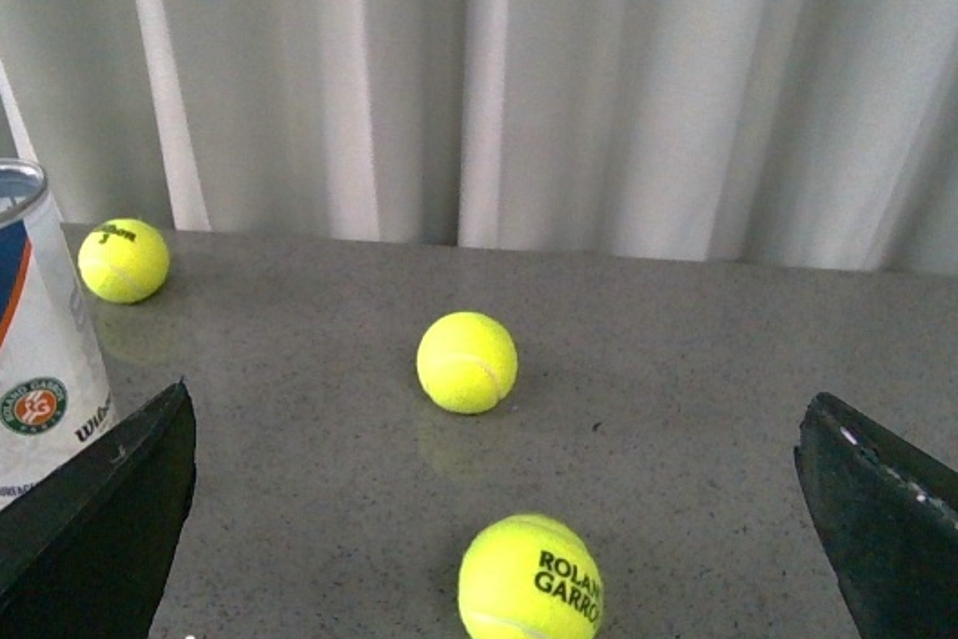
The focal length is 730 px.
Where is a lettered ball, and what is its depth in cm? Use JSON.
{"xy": [124, 256], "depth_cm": 57.0}
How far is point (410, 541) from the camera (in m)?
0.405
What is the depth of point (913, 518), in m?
0.078
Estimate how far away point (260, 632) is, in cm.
35.9
